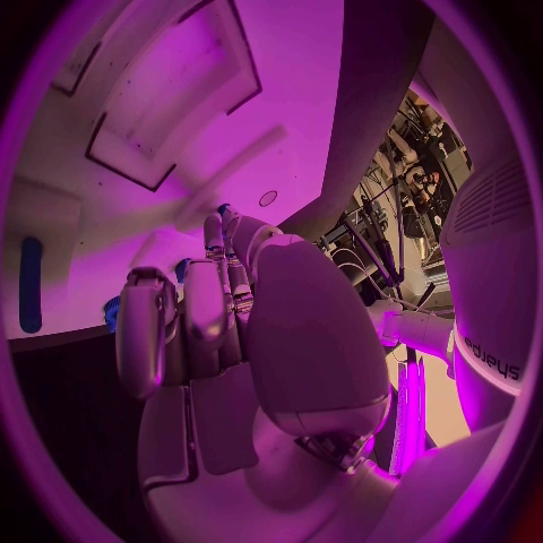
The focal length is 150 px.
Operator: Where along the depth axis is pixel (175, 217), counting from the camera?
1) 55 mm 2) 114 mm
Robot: 2)
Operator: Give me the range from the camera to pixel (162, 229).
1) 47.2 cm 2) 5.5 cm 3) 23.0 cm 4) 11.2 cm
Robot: 4)
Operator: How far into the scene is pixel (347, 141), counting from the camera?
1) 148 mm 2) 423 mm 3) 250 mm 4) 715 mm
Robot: 1)
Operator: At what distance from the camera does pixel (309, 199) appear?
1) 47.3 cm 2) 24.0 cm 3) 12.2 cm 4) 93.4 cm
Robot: 2)
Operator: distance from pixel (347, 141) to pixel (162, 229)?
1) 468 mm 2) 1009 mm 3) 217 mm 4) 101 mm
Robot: 3)
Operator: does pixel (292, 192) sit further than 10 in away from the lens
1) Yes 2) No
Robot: 2)
